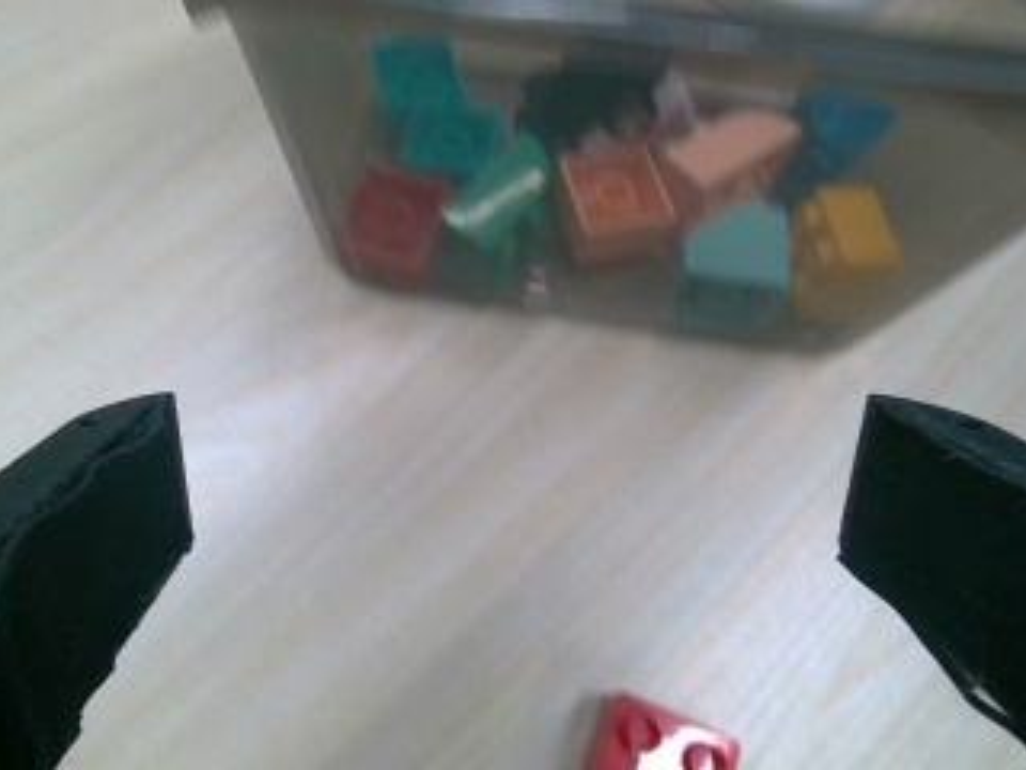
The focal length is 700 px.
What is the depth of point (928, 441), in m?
0.079
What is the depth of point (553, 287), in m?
0.224
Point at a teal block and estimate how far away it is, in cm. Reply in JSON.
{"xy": [415, 68], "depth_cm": 14.6}
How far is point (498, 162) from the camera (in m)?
0.170
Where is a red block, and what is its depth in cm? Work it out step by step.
Pixel: (652, 739)
Opposite edges: (601, 731), (719, 731)
Size in pixels = 719 - 601 = 118 px
True size ≈ 2.9 cm
Distance = focal length * true size / size in pixels = 700 * 2.9 / 118 = 17.2 cm
